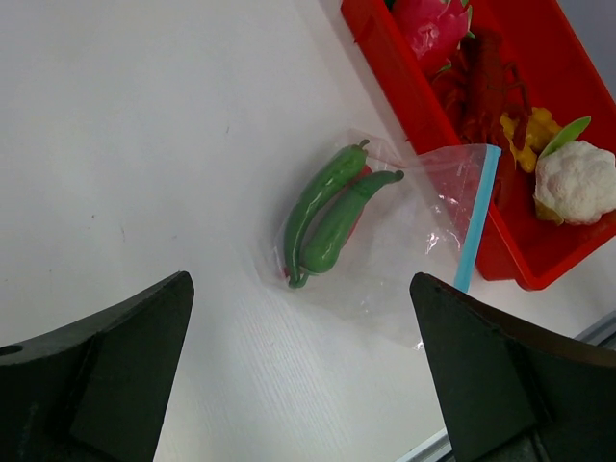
How far are the pincers' tips from the red tray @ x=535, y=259? Report lengths in centimetres.
40.8 centimetres.
How far are the pincers' tips from the knobbly pink dragon fruit? Report lengths in centimetres.
39.6 centimetres.
